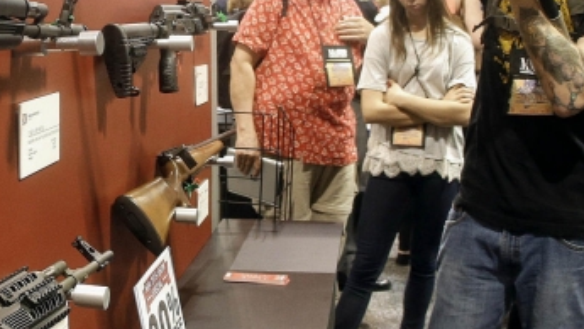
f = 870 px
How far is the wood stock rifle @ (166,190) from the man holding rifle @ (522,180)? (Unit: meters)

Somewhere around 0.72 m.

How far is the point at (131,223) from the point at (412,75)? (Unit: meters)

Somewhere around 1.16 m.

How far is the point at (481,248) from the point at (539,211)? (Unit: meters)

Somewhere around 0.15 m.

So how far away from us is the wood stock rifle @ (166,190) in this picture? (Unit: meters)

1.84 m.

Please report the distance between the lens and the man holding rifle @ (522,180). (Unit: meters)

Maybe 1.67 m.

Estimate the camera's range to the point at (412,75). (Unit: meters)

I'd say 2.52 m.

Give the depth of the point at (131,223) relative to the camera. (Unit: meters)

The point at (131,223) sits about 1.66 m away.

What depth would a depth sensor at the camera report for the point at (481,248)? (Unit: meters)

Somewhere near 1.74 m.

